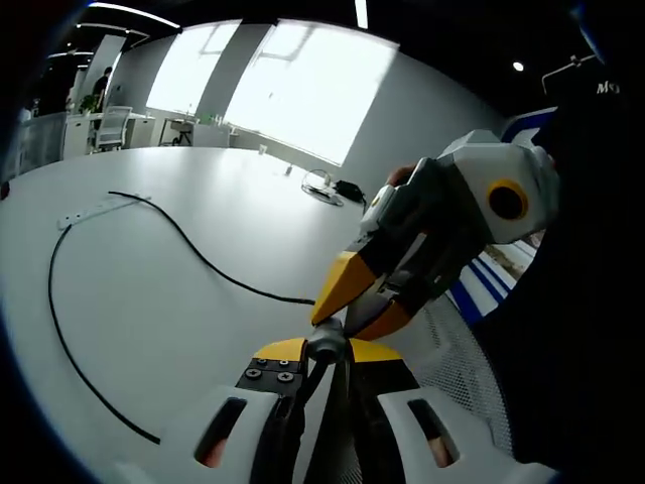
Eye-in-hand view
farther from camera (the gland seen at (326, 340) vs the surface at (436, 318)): the surface at (436, 318)
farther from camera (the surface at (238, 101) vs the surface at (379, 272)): the surface at (238, 101)
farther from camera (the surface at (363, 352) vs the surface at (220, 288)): the surface at (220, 288)
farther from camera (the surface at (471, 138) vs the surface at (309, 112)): the surface at (309, 112)
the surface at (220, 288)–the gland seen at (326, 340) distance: 27.1 cm
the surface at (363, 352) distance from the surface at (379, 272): 5.1 cm
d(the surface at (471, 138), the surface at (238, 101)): 325.1 cm
